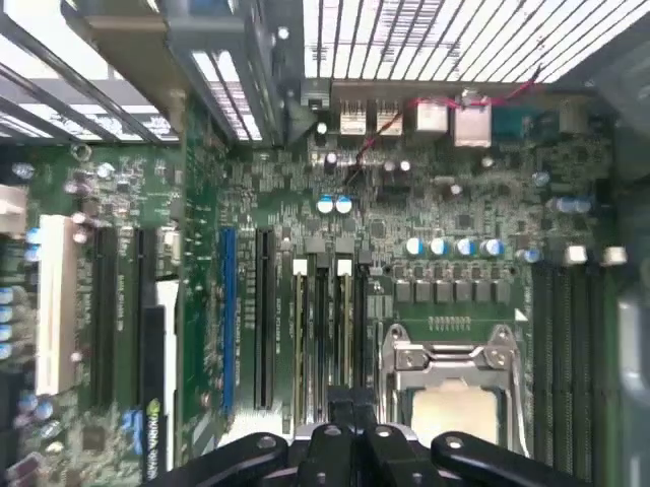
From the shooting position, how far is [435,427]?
20.0cm

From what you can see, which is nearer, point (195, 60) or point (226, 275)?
point (195, 60)

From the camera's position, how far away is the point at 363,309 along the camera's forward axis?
0.207m

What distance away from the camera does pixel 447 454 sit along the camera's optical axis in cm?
10.3

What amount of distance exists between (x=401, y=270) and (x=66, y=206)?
0.579ft

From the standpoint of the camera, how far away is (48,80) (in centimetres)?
13.5

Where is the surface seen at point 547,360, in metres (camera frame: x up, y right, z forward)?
(-0.058, 0.118, 0.209)

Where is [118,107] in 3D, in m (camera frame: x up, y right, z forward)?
(0.057, -0.082, 0.160)

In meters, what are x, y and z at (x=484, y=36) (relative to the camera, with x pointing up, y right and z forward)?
(0.075, 0.057, 0.141)

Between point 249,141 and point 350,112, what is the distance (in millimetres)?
52

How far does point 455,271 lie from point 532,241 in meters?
0.045

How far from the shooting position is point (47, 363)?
0.189 metres

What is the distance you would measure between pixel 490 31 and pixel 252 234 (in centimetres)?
13.6

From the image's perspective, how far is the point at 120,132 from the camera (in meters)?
0.190

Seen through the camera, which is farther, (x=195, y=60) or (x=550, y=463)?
(x=550, y=463)

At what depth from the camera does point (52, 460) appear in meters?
0.201

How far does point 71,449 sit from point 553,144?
29.5 centimetres

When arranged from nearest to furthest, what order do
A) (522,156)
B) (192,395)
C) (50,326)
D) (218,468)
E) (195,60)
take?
1. (218,468)
2. (195,60)
3. (192,395)
4. (50,326)
5. (522,156)

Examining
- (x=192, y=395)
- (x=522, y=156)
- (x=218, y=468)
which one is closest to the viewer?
(x=218, y=468)

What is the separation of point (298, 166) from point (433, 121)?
71 mm

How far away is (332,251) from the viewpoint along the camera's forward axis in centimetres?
20.7

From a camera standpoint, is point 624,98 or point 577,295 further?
point 577,295

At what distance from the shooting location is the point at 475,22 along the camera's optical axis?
13.3 cm
